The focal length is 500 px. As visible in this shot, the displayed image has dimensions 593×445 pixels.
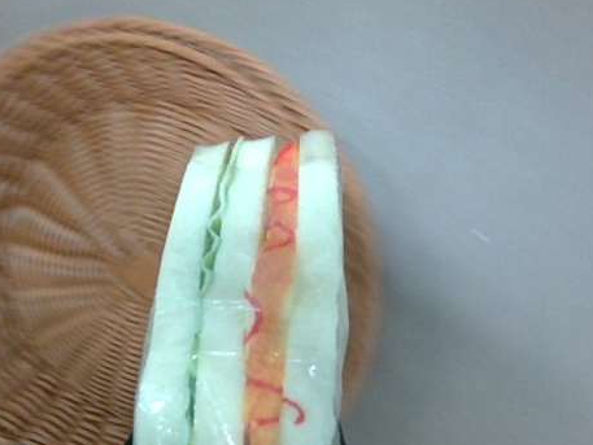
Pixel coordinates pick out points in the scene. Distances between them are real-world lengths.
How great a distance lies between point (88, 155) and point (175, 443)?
0.843 feet

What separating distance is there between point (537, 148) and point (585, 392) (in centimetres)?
15.5

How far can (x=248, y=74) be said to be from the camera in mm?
265

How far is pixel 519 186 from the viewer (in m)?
0.30

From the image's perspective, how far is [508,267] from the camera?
310 mm

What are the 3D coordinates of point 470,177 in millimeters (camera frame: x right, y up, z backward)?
(104, 27, -308)

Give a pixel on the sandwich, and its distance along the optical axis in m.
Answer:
(247, 360), 0.121 m

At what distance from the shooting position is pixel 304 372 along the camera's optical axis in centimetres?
12.0

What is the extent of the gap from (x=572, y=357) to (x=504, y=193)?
11.1 centimetres

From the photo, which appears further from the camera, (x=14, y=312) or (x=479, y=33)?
(x=14, y=312)

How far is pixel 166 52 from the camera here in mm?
275

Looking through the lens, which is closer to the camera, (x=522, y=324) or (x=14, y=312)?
(x=522, y=324)

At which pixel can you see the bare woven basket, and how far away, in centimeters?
[34,257], 33.9 centimeters

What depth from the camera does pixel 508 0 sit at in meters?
0.30

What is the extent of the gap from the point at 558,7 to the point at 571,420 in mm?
248

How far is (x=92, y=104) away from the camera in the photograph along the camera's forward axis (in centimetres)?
31.7

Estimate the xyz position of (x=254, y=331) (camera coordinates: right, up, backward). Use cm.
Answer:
(-1.1, -2.8, -12.5)

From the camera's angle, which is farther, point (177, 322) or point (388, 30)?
point (388, 30)

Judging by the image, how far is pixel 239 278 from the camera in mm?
134
